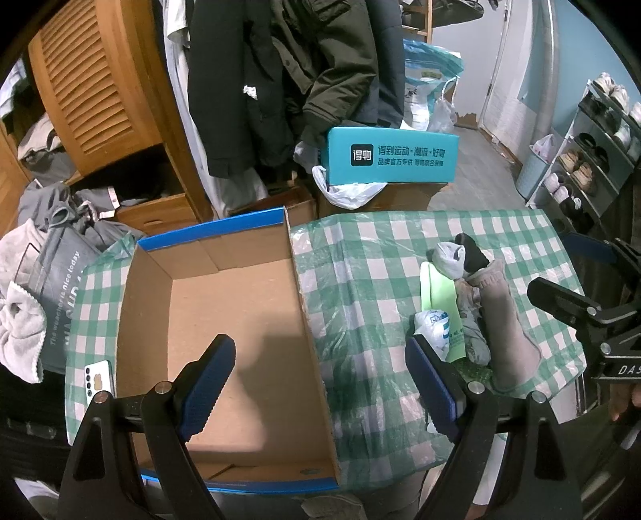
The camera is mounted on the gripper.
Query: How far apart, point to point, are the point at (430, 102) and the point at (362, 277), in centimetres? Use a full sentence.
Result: The 3D distance between the point at (430, 102) and the point at (362, 277) comes to 49.3 centimetres.
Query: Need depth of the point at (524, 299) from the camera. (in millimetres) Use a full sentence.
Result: Relative to the camera, the point at (524, 299) sits at a depth of 348 millimetres.
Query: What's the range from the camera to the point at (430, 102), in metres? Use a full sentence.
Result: Measured from the camera, the point at (430, 102) is 0.461 metres away.
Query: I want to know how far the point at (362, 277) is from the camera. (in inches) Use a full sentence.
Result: Along the camera's viewing axis, the point at (362, 277) is 13.9 inches out.
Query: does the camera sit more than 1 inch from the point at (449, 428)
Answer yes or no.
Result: yes
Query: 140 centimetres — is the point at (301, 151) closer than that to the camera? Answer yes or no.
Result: yes
